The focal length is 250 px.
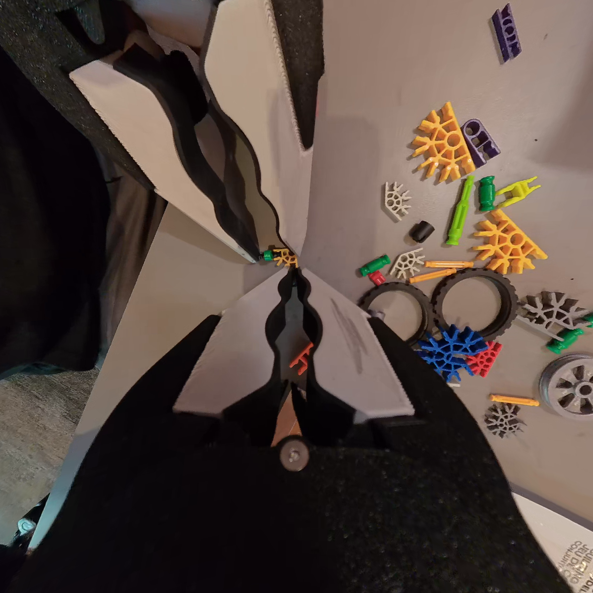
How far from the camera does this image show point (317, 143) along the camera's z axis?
0.144 meters

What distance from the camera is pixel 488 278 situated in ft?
0.465

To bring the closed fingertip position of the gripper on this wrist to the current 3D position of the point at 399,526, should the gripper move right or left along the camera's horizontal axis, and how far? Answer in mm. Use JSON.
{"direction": "right", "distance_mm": 17}

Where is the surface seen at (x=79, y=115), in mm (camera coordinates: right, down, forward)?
(-76, -64, 88)

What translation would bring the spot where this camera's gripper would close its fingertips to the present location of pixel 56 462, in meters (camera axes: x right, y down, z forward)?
(-1.094, 0.772, 0.982)

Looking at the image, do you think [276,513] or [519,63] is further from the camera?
[519,63]

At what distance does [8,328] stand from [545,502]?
16.61 inches

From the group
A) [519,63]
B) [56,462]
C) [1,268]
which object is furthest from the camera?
[56,462]

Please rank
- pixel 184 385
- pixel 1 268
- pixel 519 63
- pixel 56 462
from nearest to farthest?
1. pixel 184 385
2. pixel 519 63
3. pixel 1 268
4. pixel 56 462

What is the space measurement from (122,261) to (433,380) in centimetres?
30.9

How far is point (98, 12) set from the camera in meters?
0.067

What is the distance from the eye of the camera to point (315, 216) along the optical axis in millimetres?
151

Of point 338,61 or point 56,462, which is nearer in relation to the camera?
point 338,61

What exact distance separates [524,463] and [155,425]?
0.718 ft

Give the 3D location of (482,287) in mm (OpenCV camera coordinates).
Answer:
(109, -5, 146)

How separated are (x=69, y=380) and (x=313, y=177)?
1418 mm

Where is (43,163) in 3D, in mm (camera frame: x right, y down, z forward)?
(-211, -111, 207)

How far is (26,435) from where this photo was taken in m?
1.133

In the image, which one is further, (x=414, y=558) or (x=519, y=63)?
(x=519, y=63)

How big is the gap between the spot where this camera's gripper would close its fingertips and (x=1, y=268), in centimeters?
22.6

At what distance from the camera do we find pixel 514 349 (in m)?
0.149

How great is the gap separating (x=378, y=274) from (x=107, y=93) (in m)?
0.141

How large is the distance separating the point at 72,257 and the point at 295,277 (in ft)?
0.775

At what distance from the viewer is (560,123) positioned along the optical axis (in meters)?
0.128

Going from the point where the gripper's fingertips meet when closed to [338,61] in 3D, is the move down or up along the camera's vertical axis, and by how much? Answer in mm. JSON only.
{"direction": "up", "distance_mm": 114}

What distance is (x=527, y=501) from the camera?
15.6 cm

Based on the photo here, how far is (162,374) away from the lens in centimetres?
7.3
